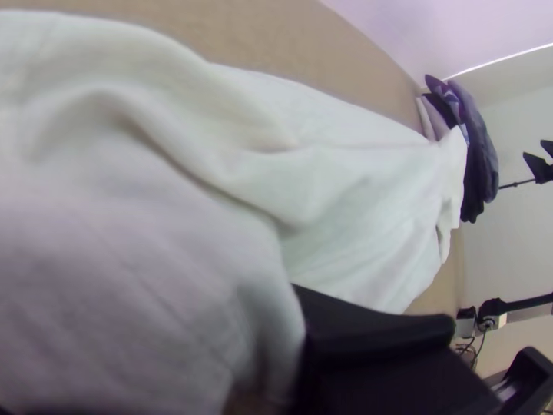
distance from camera to the spot at pixel (265,44):
0.159 m
the spot at pixel (191,66) camera range:
0.105 m
deeper object, the spot at pixel (177,104) vs the spot at pixel (442,121):
the spot at pixel (442,121)
the spot at pixel (246,193) depth value:
0.113 m
the spot at pixel (265,44) to the spot at pixel (422,127) dist:
0.438 m
the spot at pixel (367,25) depth value:
0.519 m
